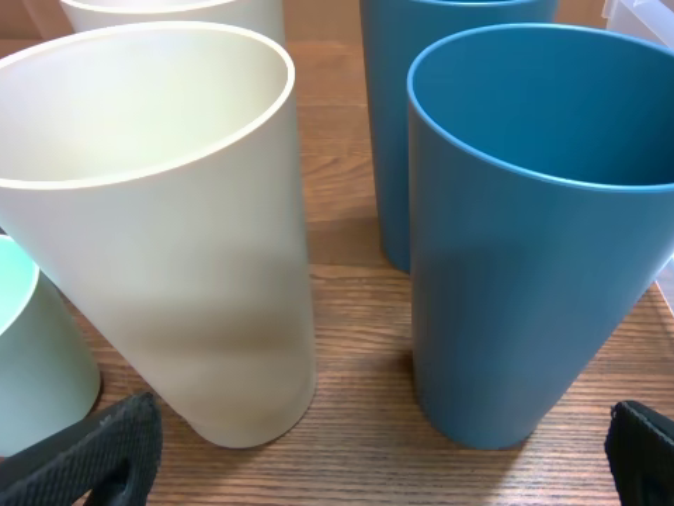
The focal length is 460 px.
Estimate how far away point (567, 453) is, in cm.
21.7
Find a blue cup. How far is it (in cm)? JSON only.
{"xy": [584, 138], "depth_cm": 16.8}
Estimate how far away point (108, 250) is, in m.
0.11
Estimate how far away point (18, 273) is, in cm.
20.4
